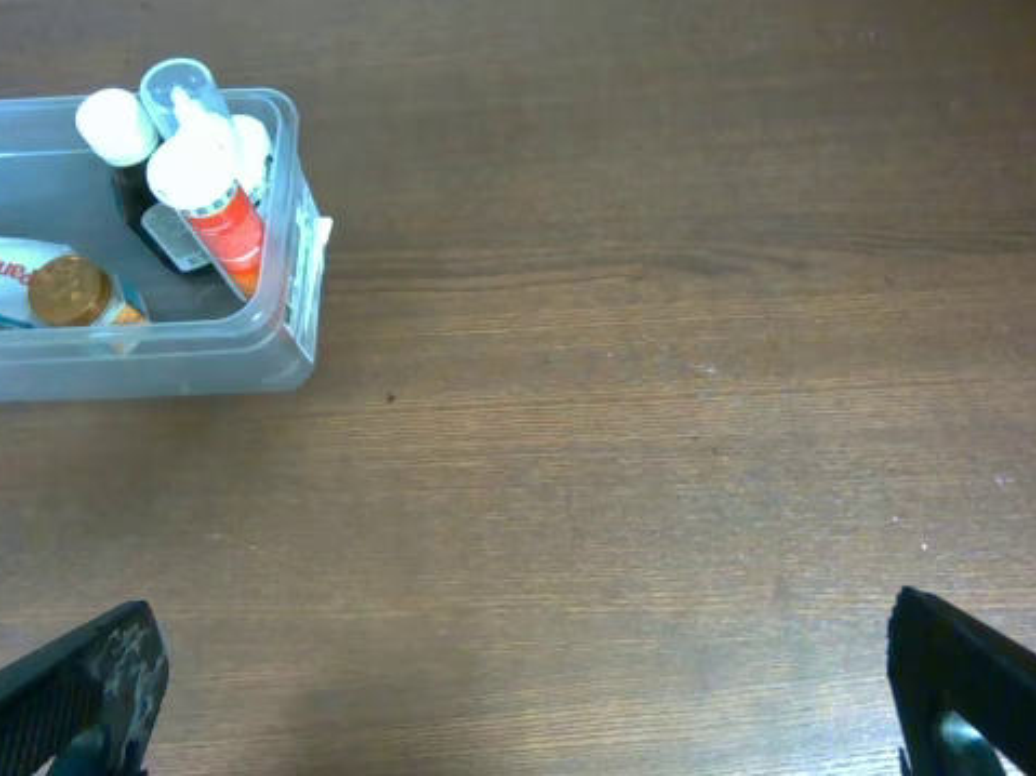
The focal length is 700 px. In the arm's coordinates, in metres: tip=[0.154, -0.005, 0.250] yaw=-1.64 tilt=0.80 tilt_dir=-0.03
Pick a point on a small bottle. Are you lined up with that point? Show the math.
Small bottle: at (117, 128)
Going straight down, the gripper lands at: (523, 653)
Offset right in the picture ~ -0.182 m
Offset up in the picture ~ 0.224 m
Picture right, in the arm's axes = (cos(yaw), sin(yaw)) = (cos(-1.64), sin(-1.64)) = (-0.069, -0.998)
Picture up, in the arm's axes = (-sin(yaw), cos(yaw)) = (0.998, -0.069)
Move = offset right * picture right + offset up * picture up = -0.182 * (-0.069, -0.998) + 0.224 * (0.998, -0.069) = (0.236, 0.166) m
Target = tip + move = (0.154, -0.005) + (0.236, 0.166) = (0.390, 0.161) m
Distance to move = sqrt(0.236**2 + 0.166**2) = 0.289 m
Lined up (within 0.02 m)? 0.289 >= 0.02, so no
